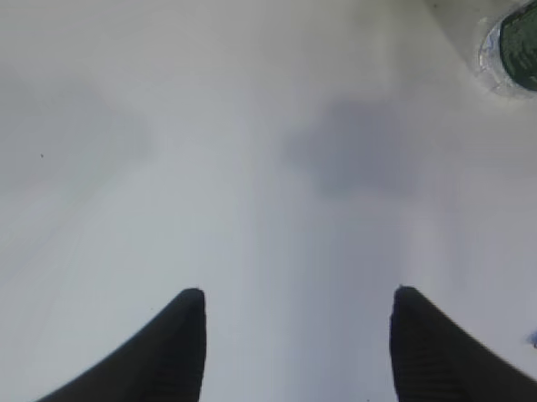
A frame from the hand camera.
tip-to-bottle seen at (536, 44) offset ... Right: 13.9 centimeters, up: 6.5 centimeters and forward: 17.8 centimeters
